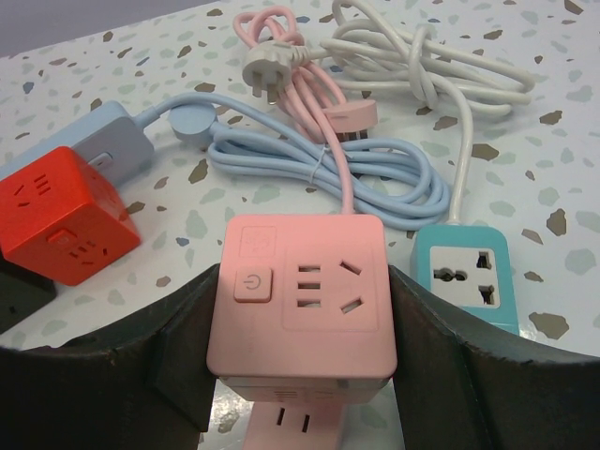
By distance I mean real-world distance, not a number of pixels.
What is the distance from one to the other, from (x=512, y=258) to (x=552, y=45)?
21.3 centimetres

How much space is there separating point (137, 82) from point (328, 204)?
0.25 m

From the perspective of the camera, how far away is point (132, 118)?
281 mm

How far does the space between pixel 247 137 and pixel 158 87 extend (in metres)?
0.16

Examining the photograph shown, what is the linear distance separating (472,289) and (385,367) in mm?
103

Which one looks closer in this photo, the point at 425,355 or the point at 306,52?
the point at 425,355

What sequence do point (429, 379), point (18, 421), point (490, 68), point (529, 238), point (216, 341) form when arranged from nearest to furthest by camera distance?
point (18, 421)
point (429, 379)
point (216, 341)
point (529, 238)
point (490, 68)

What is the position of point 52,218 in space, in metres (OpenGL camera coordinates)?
(-0.151, 0.007, -0.216)

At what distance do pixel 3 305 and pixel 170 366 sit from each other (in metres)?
0.22

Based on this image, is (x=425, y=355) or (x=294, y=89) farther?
(x=294, y=89)

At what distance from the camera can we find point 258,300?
11.9 centimetres

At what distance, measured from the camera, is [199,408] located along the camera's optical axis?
0.357ft

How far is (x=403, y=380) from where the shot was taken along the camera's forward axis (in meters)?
0.11

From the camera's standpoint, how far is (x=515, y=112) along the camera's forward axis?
0.28 meters

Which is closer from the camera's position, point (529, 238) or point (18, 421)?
point (18, 421)

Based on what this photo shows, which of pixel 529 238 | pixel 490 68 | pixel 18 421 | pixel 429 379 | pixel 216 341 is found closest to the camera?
pixel 18 421

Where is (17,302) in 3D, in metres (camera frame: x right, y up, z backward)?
(-0.191, -0.047, -0.240)

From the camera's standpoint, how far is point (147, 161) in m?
0.31

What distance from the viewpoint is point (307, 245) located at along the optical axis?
0.13 m

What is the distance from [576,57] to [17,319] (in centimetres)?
47.1

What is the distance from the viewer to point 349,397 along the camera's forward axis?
141 mm

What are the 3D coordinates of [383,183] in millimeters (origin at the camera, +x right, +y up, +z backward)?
(55, 34, -267)

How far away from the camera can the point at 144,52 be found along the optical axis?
1.290ft
